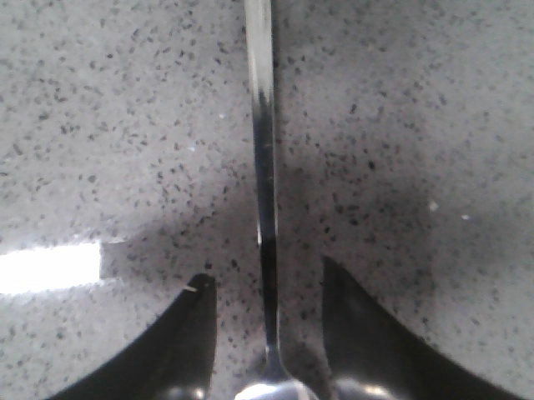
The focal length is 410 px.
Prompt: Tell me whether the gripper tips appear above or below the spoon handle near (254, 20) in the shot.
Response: below

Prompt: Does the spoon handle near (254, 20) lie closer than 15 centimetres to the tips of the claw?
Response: yes

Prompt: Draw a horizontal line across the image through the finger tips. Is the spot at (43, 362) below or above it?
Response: below

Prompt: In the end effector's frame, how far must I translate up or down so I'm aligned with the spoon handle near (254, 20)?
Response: 7.6 centimetres up

